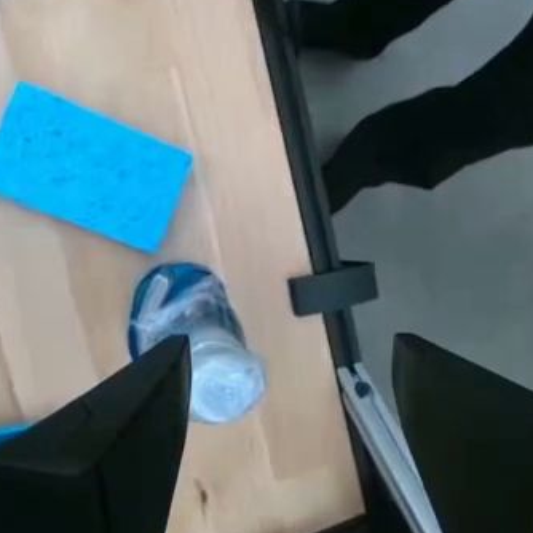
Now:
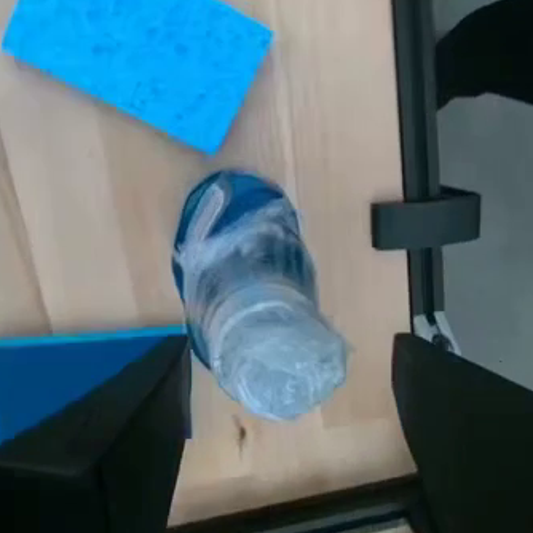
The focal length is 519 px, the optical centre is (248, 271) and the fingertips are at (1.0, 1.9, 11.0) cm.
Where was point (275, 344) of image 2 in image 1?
[214, 365]
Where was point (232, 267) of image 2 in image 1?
[178, 326]
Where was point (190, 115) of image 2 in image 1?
[134, 224]
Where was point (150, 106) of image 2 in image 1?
[101, 219]
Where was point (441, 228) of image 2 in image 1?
[346, 292]
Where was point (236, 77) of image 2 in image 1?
[167, 192]
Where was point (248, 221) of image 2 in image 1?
[187, 293]
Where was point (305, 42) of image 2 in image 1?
[219, 161]
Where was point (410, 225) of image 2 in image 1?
[321, 292]
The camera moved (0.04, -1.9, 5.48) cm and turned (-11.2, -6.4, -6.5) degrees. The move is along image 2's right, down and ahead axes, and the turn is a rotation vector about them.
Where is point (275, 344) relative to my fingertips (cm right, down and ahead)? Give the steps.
Same point in image 1: (214, 365)
Lens distortion: small
With the camera's turn undone = (214, 365) rotated by (11.2, 6.4, 6.5) degrees = (268, 261)
Parallax in y = 261 - 344 = -83 px
Pixels from centre = 261 - 271 = -10 px
Depth = (focal length × move down - pixels from centre × move ahead) / parallax = (519 × (-1.9) - (-10) × 5.48) / (-83) = (-986.1 - (-54.8)) / (-83) = -931.3 / (-83) = 11.2 cm
Right of the camera = (x - centre x) × depth / focal length = (275 - 248) × 11.2 / 519 = 0.6 cm
Down from the camera = (y - centre y) × depth / focal length = (344 - 271) × 11.2 / 519 = 1.6 cm
Offset = (right, down, depth) - fingertips = (0.6, 1.6, 11.2) - (1.0, 1.9, 11.0) = (-0.4, -0.3, 0.2) cm
Would the fingertips close on that exact spot? yes
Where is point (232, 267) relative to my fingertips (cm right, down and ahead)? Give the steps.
Same point in image 1: (178, 326)
Lens distortion: small
With the camera's turn undone = (178, 326) rotated by (11.2, 6.4, 6.5) degrees = (236, 219)
Parallax in y = 219 - 267 = -48 px
Pixels from centre = 219 - 271 = -52 px
Depth = (focal length × move down - pixels from centre × move ahead) / parallax = (519 × (-1.9) - (-52) × 5.48) / (-48) = (-986.1 - (-284.96)) / (-48) = -701.14 / (-48) = 14.6 cm
Right of the camera = (x - centre x) × depth / focal length = (232 - 248) × 14.6 / 519 = -0.5 cm
Down from the camera = (y - centre y) × depth / focal length = (267 - 271) × 14.6 / 519 = -0.1 cm
Offset = (right, down, depth) - fingertips = (-0.5, -0.1, 14.6) - (1.0, 1.9, 11.0) = (-1.5, -2.0, 3.6) cm
Would the fingertips close on that exact spot? no
